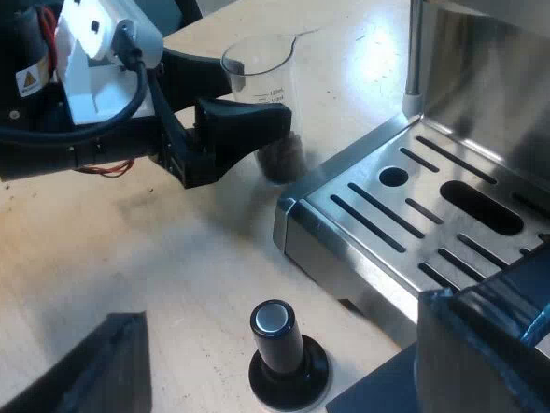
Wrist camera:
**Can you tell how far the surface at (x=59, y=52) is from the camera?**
The depth is 34.2 centimetres.

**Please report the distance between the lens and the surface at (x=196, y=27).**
Around 68.1 centimetres.

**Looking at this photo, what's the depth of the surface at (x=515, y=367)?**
That's 8.3 centimetres.

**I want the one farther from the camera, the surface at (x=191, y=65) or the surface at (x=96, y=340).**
That would be the surface at (x=191, y=65).

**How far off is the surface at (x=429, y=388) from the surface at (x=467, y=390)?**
It's about 1.8 centimetres.

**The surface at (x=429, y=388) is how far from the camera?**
Maybe 11.1 centimetres.

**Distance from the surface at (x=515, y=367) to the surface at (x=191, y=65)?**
Approximately 38.5 centimetres.

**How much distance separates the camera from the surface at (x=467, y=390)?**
About 9.4 centimetres from the camera.

